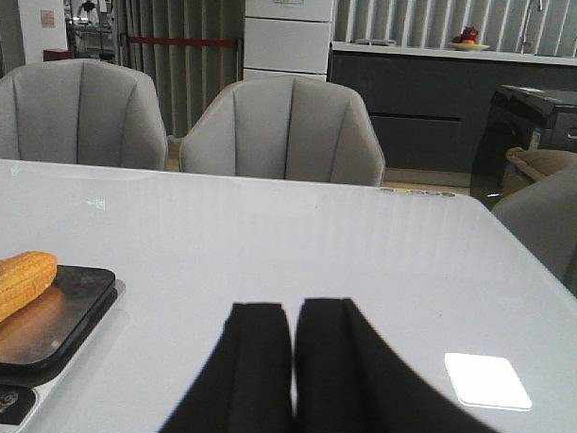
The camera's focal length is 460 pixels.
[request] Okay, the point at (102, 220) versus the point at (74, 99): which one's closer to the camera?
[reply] point at (102, 220)
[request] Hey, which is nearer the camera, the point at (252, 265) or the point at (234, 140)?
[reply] point at (252, 265)
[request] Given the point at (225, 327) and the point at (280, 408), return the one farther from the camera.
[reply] point at (225, 327)
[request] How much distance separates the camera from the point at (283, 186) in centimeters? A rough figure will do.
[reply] 86
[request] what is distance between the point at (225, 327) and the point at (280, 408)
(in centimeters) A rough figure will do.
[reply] 3
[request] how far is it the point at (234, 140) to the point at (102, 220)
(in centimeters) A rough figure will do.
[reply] 54
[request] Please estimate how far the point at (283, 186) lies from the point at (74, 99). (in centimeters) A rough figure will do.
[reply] 66
